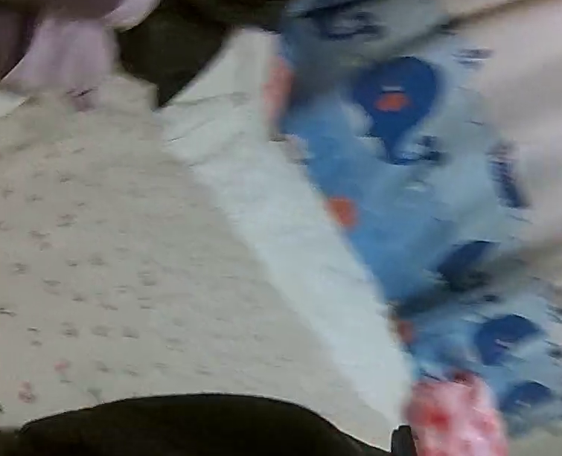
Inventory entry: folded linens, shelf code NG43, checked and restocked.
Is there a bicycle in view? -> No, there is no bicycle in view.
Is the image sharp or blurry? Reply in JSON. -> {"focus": "blurry"}
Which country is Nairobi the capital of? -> Nairobi is the capital of Kenya.
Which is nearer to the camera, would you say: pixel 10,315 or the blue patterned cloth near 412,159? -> Pixel 10,315
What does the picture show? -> A blurry close view of fabrics, including a pale cloth with small printed marks and a blue one with a whale pattern, with dark shapes at the top and bottom edges.
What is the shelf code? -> NG43
